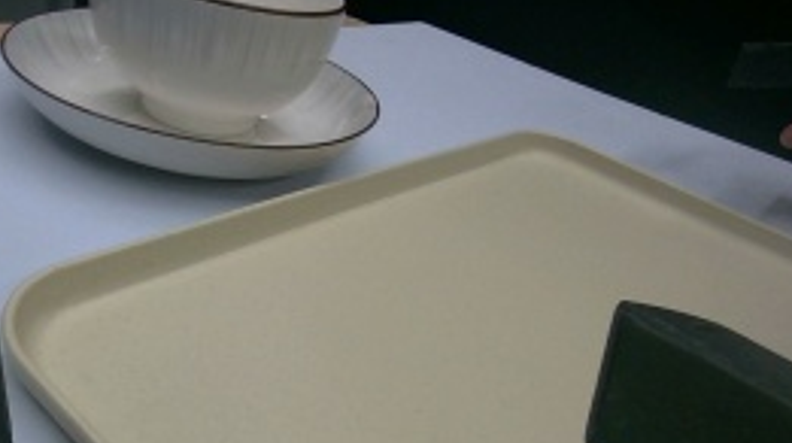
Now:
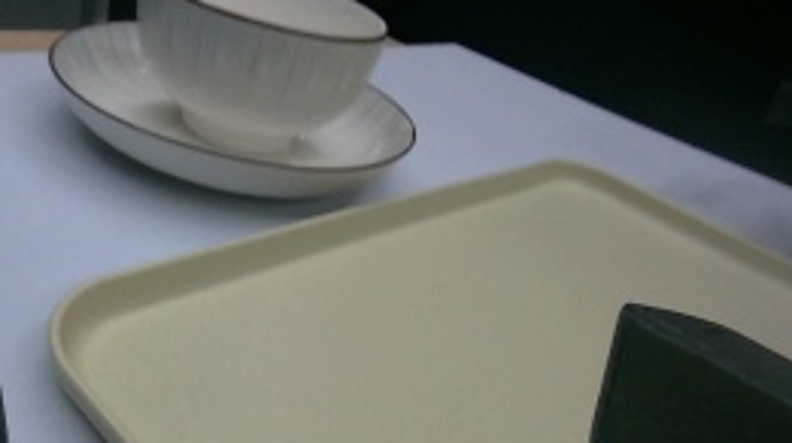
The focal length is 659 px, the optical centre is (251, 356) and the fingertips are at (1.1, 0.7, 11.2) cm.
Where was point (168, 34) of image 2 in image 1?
[120, 17]
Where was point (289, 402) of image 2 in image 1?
[259, 386]
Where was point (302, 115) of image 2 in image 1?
[262, 94]
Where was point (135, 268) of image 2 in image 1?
[92, 254]
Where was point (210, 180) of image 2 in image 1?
[172, 164]
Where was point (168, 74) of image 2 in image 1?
[124, 59]
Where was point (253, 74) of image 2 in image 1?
[209, 54]
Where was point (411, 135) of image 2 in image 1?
[375, 109]
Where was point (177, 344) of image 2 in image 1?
[140, 330]
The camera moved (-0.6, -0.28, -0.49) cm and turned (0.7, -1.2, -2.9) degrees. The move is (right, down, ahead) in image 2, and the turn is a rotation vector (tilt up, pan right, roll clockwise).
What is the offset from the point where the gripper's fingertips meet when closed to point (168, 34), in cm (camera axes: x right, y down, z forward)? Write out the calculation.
In image 1: (120, 17)
Lens distortion: small
Corrected for the turn = (120, 17) rotated by (-0.7, 1.2, 2.9) degrees = (152, 23)
Parallax in x = 152 - 168 = -16 px
Pixels from centre = 152 - 251 = -99 px
Depth = (focal length × move right - pixels from centre × move ahead) / parallax = (659 × (-0.6) - (-99) × (-0.49)) / (-16) = (-395.4 - 48.51) / (-16) = -443.91 / (-16) = 27.7 cm
Right of the camera = (x - centre x) × depth / focal length = (168 - 251) × 27.7 / 659 = -3.5 cm
Down from the camera = (y - centre y) × depth / focal length = (34 - 356) × 27.7 / 659 = -13.5 cm
From the fingertips = (right, down, depth) - fingertips = (-3.5, -13.5, 27.7) - (1.1, 0.7, 11.2) = (-4.6, -14.2, 16.5) cm
Between the fingers? no
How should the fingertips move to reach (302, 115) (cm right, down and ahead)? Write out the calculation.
In image 1: (262, 94)
Lens distortion: small, but there's too little parallax to triangulate reliably
Estimated depth ≈ 28.7 cm
Right of the camera = (x - centre x) × depth / focal length = (302 - 251) × 28.7 / 659 = 2.2 cm
Down from the camera = (y - centre y) × depth / focal length = (115 - 356) × 28.7 / 659 = -10.5 cm
From the fingertips = (right, down, depth) - fingertips = (2.2, -10.5, 28.7) - (1.1, 0.7, 11.2) = (1.1, -11.2, 17.5) cm
Between the fingers? no
